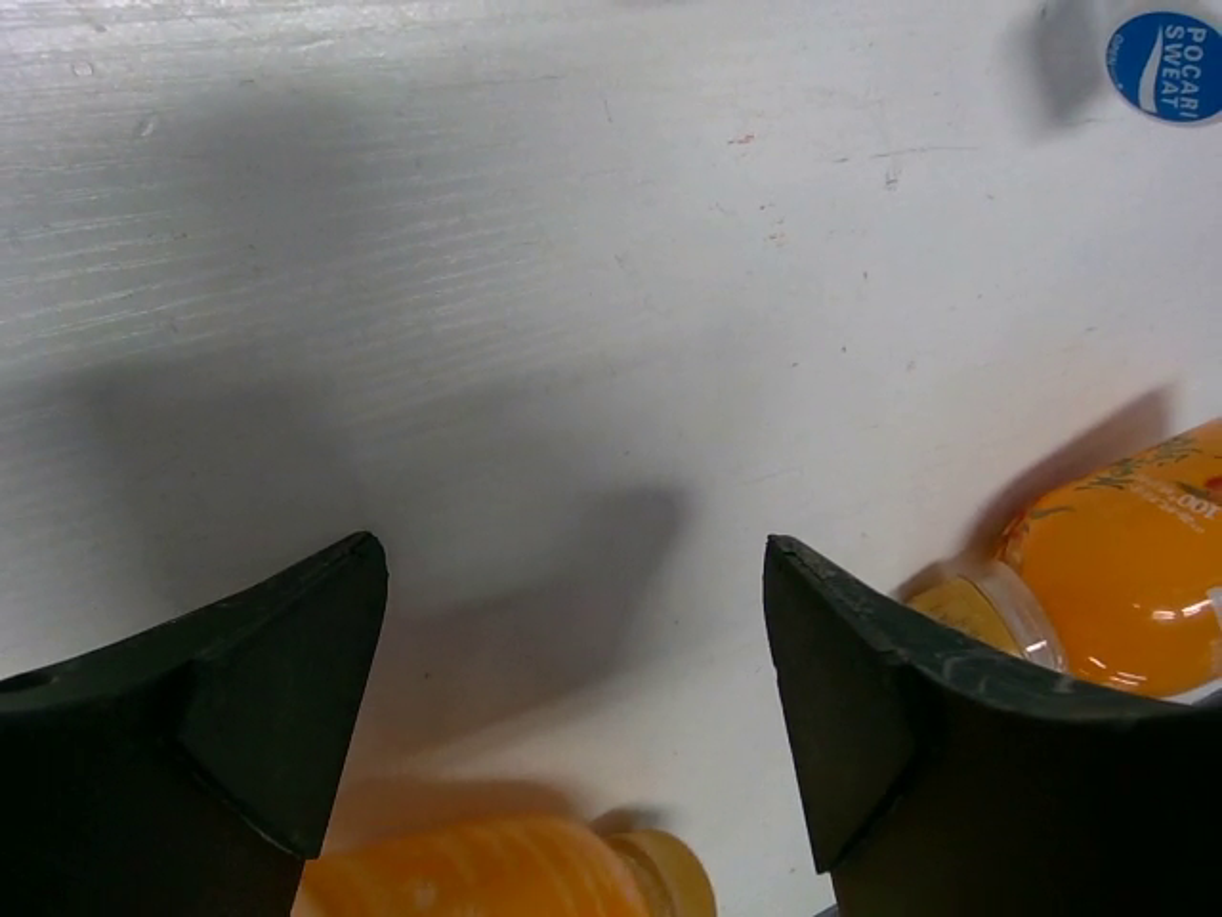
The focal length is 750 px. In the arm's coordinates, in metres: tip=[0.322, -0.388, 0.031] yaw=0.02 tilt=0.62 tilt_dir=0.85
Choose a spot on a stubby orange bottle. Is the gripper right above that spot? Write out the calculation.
Stubby orange bottle: at (1100, 587)
Going straight down, the gripper lands at: (539, 514)
Error right in the picture ≈ 0.140 m
Error up in the picture ≈ -0.033 m
Picture right, in the arm's axes = (cos(yaw), sin(yaw)) = (cos(0.02), sin(0.02)) = (1.000, 0.020)
Picture up, in the arm's axes = (-sin(yaw), cos(yaw)) = (-0.020, 1.000)
Move = error right × picture right + error up × picture up = 0.140 × (1.000, 0.020) + (-0.033) × (-0.020, 1.000) = (0.141, -0.030) m
Target = tip + move = (0.322, -0.388) + (0.141, -0.030) = (0.463, -0.418) m
Distance to move = √(0.141² + (-0.030)²) = 0.144 m
Lined up (within 0.02 m)? 0.144 ≥ 0.02, so no
